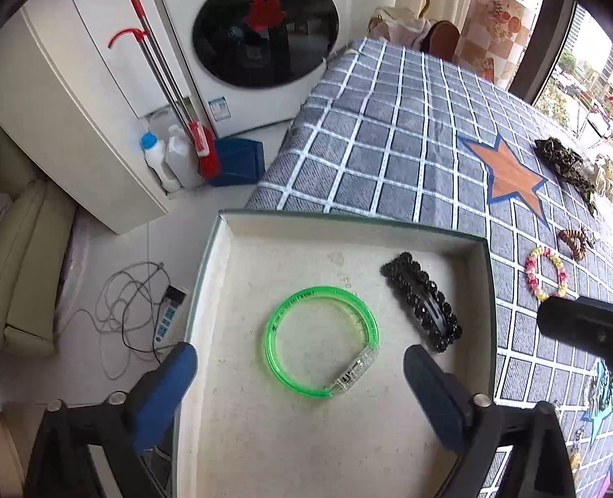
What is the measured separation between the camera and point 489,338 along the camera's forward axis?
0.465 ft

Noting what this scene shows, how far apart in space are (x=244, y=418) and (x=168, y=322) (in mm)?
701

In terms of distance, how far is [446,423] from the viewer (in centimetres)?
6.2

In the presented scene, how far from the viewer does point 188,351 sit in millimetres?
95

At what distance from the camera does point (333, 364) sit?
6.54 inches

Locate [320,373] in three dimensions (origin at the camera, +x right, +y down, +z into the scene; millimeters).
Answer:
(10, 86, 164)

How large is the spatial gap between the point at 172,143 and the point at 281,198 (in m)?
0.790

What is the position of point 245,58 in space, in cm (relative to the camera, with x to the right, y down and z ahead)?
(-20.5, -67.9, 70.8)

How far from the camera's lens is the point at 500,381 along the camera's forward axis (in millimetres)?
152

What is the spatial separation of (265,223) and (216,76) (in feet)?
2.870

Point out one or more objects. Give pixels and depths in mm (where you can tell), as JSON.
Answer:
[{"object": "shallow white box", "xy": [230, 253], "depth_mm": 208}, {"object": "black beaded hair clip", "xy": [420, 301], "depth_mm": 175}, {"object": "green plastic bracelet", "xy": [274, 332]}]

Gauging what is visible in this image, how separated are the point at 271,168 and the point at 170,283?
0.736 metres

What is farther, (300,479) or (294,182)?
(294,182)

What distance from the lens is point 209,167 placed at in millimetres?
812

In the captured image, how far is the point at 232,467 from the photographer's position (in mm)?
134

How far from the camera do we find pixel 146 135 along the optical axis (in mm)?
758

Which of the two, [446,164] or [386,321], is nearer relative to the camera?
[386,321]

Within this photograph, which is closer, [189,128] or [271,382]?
[271,382]
